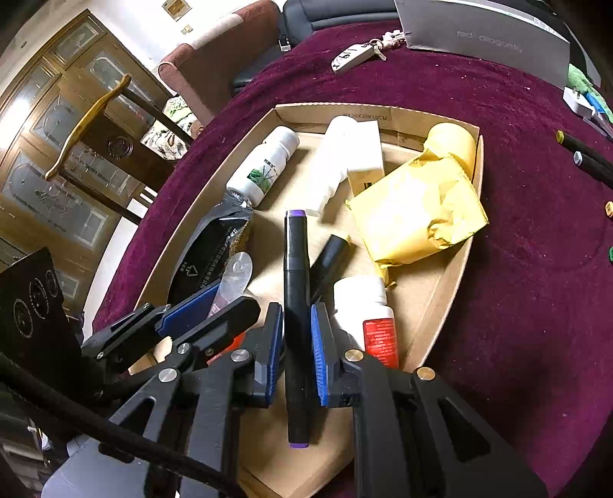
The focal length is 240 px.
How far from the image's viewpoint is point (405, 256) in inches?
4.58

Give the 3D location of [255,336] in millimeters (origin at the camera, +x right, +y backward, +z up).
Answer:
(-16, -93, -35)

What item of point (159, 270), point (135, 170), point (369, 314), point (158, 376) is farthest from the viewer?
point (135, 170)

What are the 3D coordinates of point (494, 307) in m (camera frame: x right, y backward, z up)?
(0.122, -0.102, -0.034)

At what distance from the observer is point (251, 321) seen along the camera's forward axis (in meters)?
0.128

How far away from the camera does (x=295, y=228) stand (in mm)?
134

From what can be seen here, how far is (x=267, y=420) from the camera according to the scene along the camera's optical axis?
13.1 cm

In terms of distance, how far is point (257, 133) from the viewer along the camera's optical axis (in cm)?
21.6

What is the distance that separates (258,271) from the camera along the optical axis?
0.585ft

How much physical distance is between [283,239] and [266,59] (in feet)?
4.589

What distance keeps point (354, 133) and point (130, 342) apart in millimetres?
203

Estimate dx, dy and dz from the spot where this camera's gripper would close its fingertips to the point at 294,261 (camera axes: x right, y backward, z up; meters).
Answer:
(-0.001, 0.000, 0.031)

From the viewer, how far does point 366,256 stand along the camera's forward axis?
14.8 cm

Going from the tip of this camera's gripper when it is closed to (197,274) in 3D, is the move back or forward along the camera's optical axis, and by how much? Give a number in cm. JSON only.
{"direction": "forward", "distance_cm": 3.1}

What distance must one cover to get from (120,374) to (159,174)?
790 millimetres

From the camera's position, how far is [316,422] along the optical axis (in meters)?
0.119

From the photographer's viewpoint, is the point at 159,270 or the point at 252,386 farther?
the point at 159,270

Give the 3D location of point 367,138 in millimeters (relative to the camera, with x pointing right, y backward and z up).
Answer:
(46, -132, 71)

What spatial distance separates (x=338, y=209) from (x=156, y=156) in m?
0.784

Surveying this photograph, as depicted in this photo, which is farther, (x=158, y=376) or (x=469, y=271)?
(x=469, y=271)

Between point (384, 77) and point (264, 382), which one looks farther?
point (384, 77)

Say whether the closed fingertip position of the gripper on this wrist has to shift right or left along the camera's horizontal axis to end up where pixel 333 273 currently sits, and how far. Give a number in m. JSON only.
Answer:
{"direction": "right", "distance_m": 0.022}

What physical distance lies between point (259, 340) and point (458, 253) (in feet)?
0.354

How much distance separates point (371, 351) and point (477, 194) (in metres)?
0.101

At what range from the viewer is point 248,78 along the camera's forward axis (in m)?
0.985

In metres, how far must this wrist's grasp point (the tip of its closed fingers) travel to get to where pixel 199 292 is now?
0.065

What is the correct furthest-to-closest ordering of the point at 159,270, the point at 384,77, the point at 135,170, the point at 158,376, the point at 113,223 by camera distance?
the point at 113,223, the point at 135,170, the point at 384,77, the point at 159,270, the point at 158,376
